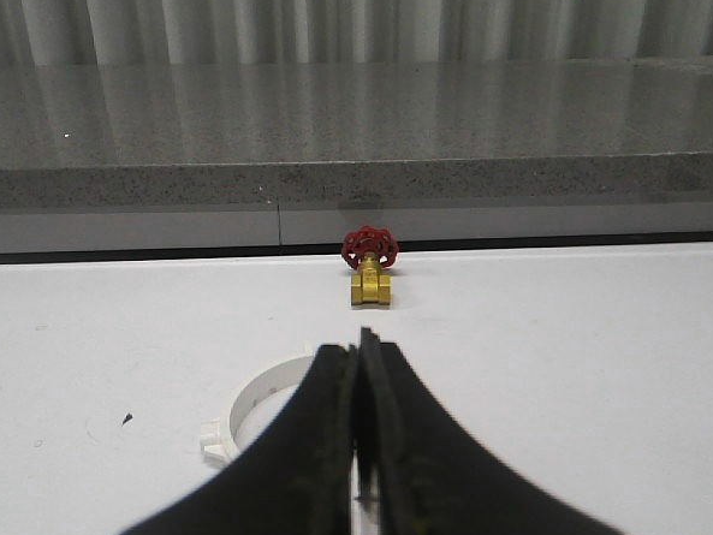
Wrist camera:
- Judging from the image, how far is the white table near 571,346 from the red handwheel near 369,241 in mm? A rough figure will do.
- 187 mm
- What's farther from the viewpoint: the white table near 571,346 or the red handwheel near 369,241?
- The red handwheel
- Which is the more distant of the point at 582,493 and the point at 604,28?
- The point at 604,28
